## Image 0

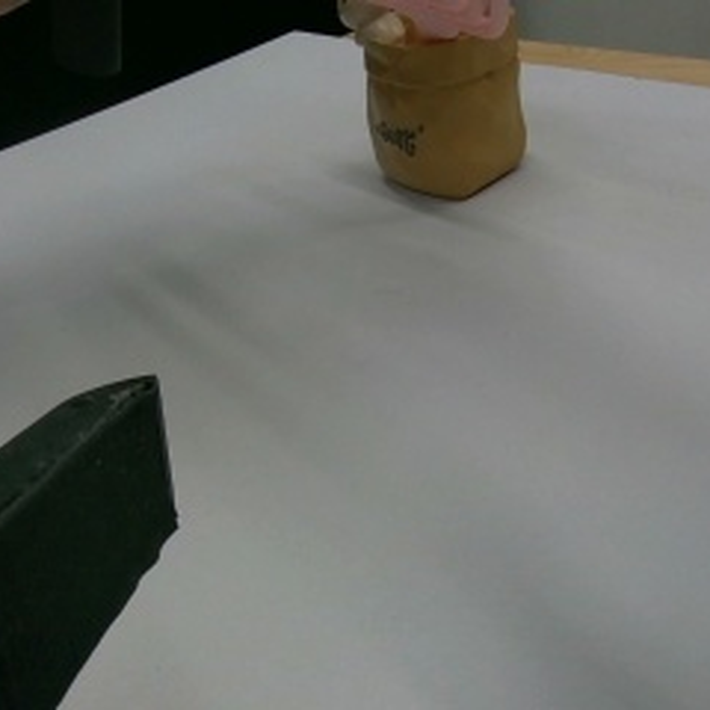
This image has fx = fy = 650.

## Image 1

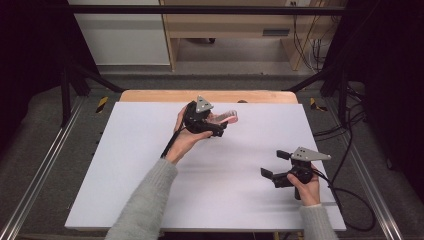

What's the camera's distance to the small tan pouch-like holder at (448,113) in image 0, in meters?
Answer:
Approx. 0.301 metres
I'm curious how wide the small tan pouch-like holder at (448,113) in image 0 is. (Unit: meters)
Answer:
Approx. 0.078 metres
